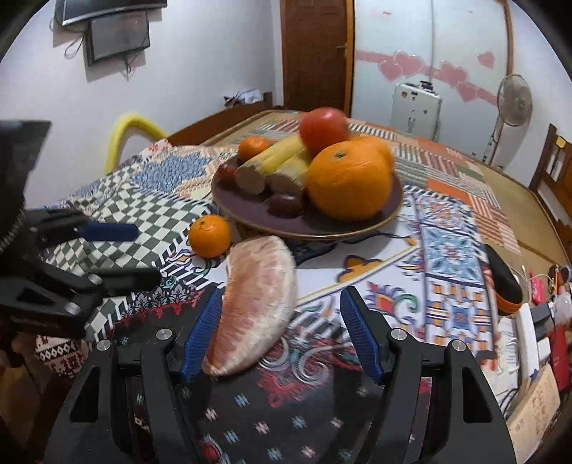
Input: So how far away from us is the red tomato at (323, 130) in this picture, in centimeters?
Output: 17.3 cm
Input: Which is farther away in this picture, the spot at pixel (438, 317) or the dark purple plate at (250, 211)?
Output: The dark purple plate at (250, 211)
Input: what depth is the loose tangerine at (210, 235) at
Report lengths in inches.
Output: 6.1 in
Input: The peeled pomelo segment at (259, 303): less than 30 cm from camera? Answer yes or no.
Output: Yes
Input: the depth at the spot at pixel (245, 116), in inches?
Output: 42.5 in
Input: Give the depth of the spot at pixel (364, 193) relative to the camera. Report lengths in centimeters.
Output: 14.3 cm
